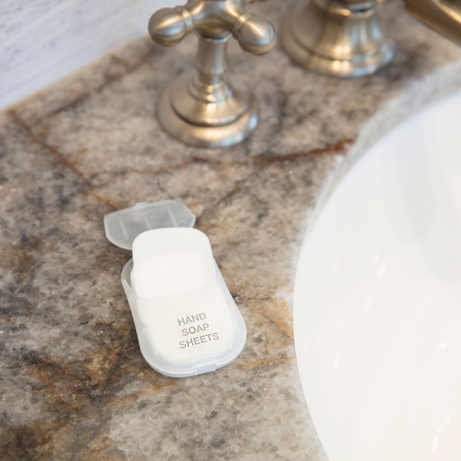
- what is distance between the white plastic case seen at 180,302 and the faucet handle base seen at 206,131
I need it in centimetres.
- 11.5 cm.
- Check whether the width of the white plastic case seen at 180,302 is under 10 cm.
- Yes.
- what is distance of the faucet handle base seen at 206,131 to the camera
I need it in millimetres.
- 427 mm.
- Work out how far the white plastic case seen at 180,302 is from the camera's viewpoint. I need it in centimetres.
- 35.1 cm.
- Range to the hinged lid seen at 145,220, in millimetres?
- 387 mm.
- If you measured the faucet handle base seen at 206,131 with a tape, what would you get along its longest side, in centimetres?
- 5.1 cm.
